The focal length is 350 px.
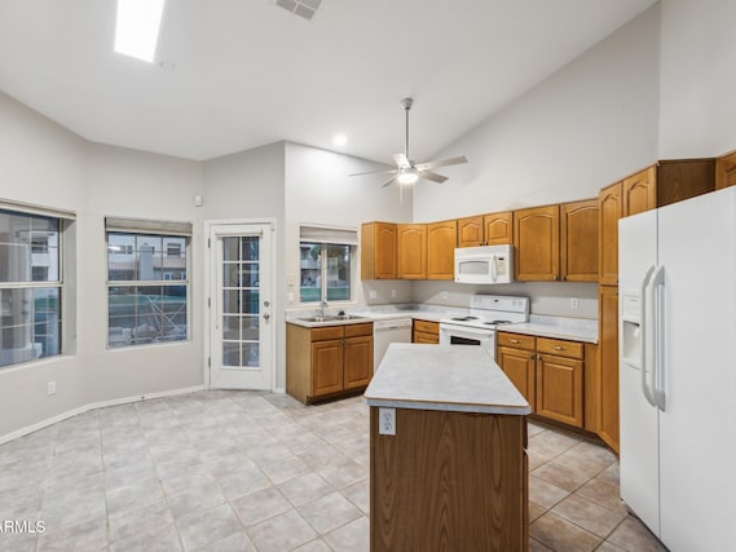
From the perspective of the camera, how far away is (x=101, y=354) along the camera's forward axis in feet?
13.0

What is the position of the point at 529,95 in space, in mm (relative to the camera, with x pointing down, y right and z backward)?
(-2075, 1851, -4071)

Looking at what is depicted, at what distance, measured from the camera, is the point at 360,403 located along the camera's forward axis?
4016 mm

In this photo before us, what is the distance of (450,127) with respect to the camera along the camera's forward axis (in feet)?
15.2

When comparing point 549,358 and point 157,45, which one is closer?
point 157,45

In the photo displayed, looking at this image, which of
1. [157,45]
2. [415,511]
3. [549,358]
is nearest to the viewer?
[415,511]

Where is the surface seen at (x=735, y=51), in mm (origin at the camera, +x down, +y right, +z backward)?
(-1400, 2284, -2219)

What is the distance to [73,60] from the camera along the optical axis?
2.66 metres

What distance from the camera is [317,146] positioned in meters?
4.53

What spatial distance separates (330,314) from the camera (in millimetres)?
4627

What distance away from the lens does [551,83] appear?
12.6 ft

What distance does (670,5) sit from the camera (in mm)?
2789

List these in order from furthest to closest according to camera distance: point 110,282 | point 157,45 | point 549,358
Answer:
point 110,282, point 549,358, point 157,45

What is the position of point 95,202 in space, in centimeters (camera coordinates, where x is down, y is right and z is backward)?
(-82, -303, -392)

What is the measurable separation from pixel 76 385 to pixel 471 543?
4.19 m

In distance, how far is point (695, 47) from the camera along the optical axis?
2.55 m

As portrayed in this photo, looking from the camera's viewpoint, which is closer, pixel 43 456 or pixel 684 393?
pixel 684 393

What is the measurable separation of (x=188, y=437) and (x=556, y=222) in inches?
159

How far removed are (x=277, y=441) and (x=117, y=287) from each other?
106 inches

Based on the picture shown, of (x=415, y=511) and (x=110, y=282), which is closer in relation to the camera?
(x=415, y=511)

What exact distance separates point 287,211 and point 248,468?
2764mm

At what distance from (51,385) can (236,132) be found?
3.20 m

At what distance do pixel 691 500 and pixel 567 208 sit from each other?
8.36 feet
